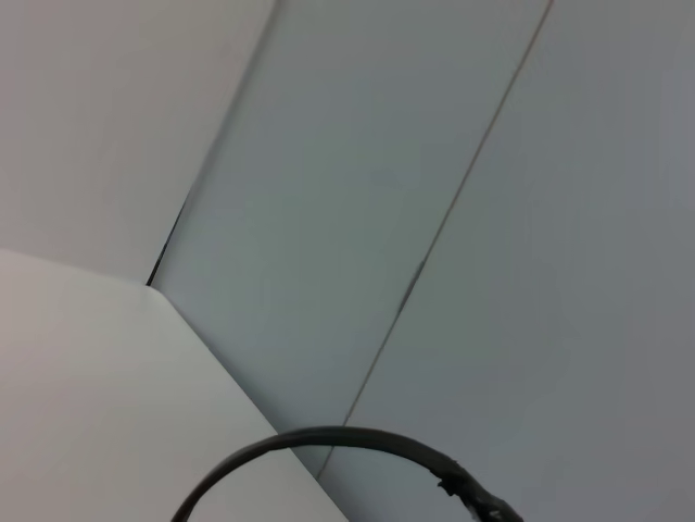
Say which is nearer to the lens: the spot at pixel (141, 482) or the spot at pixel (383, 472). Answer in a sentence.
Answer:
Of the spot at pixel (141, 482) and the spot at pixel (383, 472), the shallower in depth is the spot at pixel (141, 482).
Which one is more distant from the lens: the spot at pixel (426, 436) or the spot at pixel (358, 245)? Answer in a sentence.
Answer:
Measured from the camera, the farther of the spot at pixel (426, 436) and the spot at pixel (358, 245) is the spot at pixel (358, 245).
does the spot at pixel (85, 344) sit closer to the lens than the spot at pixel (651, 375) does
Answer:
no
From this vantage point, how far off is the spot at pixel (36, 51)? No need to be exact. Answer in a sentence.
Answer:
The z-distance from the camera to the spot at pixel (36, 51) is 0.66 metres.
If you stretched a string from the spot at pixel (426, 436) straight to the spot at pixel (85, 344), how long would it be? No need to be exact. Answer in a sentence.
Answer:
The straight-line distance between the spot at pixel (426, 436) and the spot at pixel (85, 344) is 0.31 metres.
